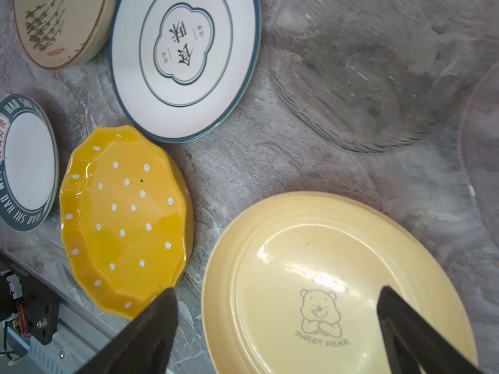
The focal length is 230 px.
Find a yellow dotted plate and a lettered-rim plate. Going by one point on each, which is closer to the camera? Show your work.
Yellow dotted plate: pixel (125, 201), depth: about 26.7 cm
Lettered-rim plate: pixel (22, 220), depth: about 33.8 cm
Comparison: 26.7 < 33.8
Closer: yellow dotted plate
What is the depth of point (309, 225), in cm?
19.9
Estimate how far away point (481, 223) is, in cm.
15.9
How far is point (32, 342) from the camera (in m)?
0.36
